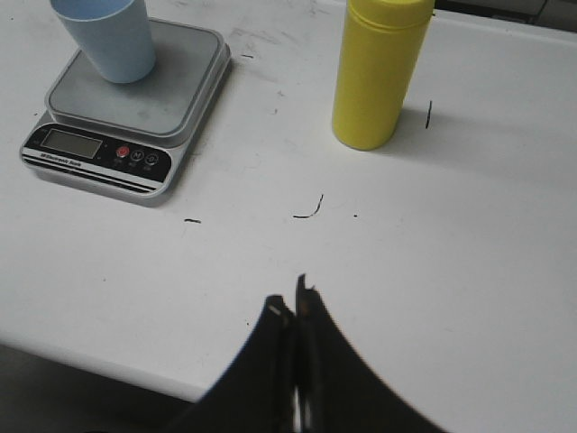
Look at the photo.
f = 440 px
### how far between the surface at (317, 65) and the surface at (389, 225)
Give it in inches.
Around 8.2 in.

### Depth check: is the surface at (272, 112) in front of the surface at (369, 261) from the camera's point of view?
No.

### From the camera's point of view, which is nearer: the surface at (407, 30) or the surface at (389, 225)?
The surface at (407, 30).

